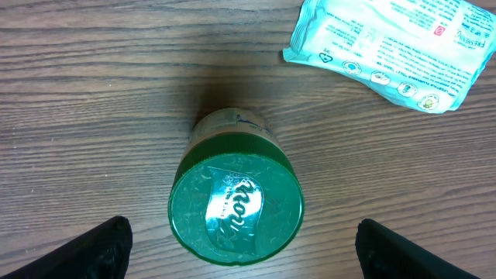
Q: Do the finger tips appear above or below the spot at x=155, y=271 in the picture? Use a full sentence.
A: The finger tips appear above the spot at x=155, y=271 in the picture.
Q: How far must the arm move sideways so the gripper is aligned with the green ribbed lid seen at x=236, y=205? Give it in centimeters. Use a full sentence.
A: The lateral move that lines the hand up with the green ribbed lid seen at x=236, y=205 is 0.4 cm to the left.
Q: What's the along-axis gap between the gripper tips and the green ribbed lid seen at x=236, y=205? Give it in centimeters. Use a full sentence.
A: The forward offset of the green ribbed lid seen at x=236, y=205 from the gripper's fingertips along the tool axis is 2.1 cm.
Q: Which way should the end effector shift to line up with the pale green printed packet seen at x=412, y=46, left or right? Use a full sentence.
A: Measured against the claw, the pale green printed packet seen at x=412, y=46 lies right.
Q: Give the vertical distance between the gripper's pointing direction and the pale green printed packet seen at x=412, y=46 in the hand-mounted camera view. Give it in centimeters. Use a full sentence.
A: In the gripper's frame, the pale green printed packet seen at x=412, y=46 sits relative to its pointing line, up or down, at 5.8 cm up.
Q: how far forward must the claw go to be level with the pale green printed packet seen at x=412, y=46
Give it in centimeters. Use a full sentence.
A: Projected onto the approach axis, the distance from the fingertips to the pale green printed packet seen at x=412, y=46 comes to 9.5 cm.
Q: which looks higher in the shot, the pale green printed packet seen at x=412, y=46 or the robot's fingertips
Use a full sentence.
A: The pale green printed packet seen at x=412, y=46 is higher in the shot.
